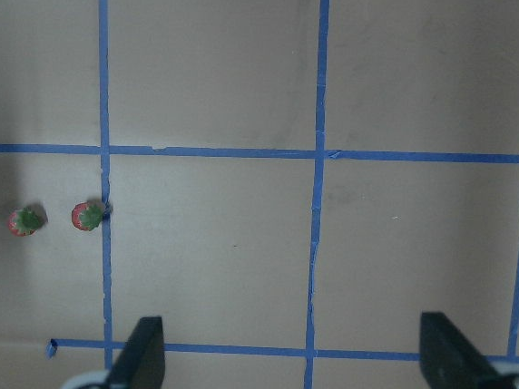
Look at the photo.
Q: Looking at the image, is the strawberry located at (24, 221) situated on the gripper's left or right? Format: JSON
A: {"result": "left"}
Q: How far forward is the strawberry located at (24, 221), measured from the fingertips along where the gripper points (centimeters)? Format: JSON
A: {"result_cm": 30.3}
